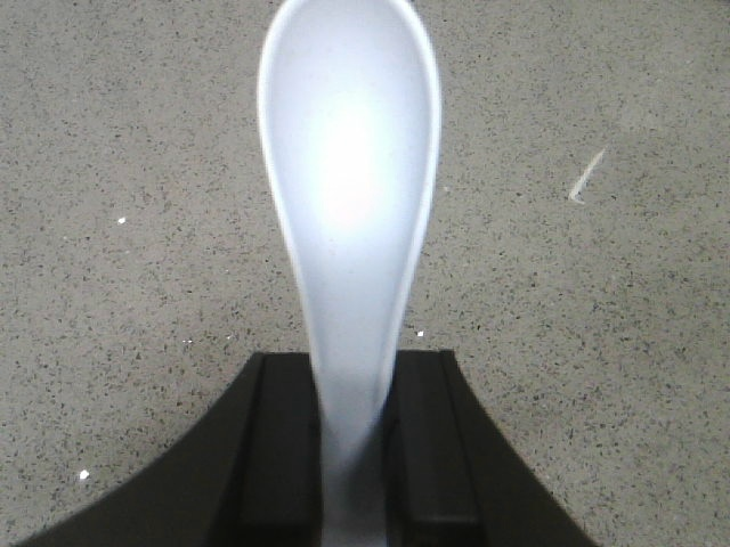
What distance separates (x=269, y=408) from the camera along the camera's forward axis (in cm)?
9.3

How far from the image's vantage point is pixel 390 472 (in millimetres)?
91

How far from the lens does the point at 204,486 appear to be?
0.07 m

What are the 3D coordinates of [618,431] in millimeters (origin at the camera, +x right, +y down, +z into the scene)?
(151, 102, 321)

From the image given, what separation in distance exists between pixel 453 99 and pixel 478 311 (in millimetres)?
166

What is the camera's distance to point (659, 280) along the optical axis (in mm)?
361

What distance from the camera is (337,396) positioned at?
0.10m

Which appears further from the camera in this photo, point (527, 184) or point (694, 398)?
point (527, 184)

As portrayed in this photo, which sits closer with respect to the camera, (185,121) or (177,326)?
(177,326)

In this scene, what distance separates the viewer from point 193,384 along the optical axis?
1.070ft

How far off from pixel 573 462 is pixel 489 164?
7.75 inches

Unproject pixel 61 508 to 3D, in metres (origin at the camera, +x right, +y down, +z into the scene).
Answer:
(-0.152, 0.135, 0.299)

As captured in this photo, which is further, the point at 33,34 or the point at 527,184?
the point at 33,34

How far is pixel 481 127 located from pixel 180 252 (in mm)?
228

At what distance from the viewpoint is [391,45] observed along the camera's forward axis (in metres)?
0.10

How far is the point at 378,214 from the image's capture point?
0.331 ft

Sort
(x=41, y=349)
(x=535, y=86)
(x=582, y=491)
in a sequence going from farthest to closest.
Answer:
1. (x=535, y=86)
2. (x=41, y=349)
3. (x=582, y=491)

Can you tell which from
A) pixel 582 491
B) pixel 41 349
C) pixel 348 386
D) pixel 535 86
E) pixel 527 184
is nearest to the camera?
pixel 348 386

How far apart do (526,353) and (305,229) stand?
0.27m

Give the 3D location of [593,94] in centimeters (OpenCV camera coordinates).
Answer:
(18.1, -11.7, 42.4)

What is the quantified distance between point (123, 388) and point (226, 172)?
0.500ft

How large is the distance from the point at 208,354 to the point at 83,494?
9.4 centimetres

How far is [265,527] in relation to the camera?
7.2 centimetres
